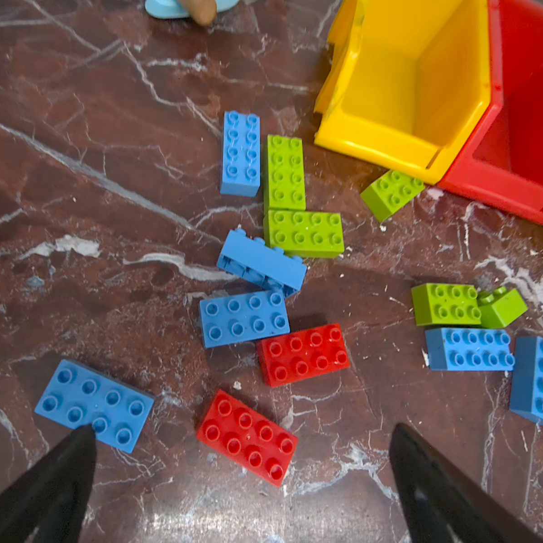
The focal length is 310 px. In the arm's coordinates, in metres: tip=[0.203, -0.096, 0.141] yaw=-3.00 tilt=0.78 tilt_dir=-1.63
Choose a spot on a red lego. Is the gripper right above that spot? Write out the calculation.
Red lego: pixel (246, 437)
Going straight down, the gripper lands at: (201, 402)
Gap right in the picture ≈ 0.028 m
Gap up in the picture ≈ -0.020 m
Picture right, in the arm's axes = (cos(yaw), sin(yaw)) = (cos(-3.00), sin(-3.00)) = (-0.990, -0.141)
Picture up, in the arm's axes = (-sin(yaw), cos(yaw)) = (0.141, -0.990)
Move = gap right * picture right + gap up * picture up = 0.028 * (-0.990, -0.141) + (-0.020) * (0.141, -0.990) = (-0.031, 0.016) m
Target = tip + move = (0.203, -0.096) + (-0.031, 0.016) = (0.172, -0.080) m
Length of the move = sqrt((-0.031)^2 + 0.016^2) = 0.035 m
Lined up (within 0.02 m)? 0.035 >= 0.02, so no
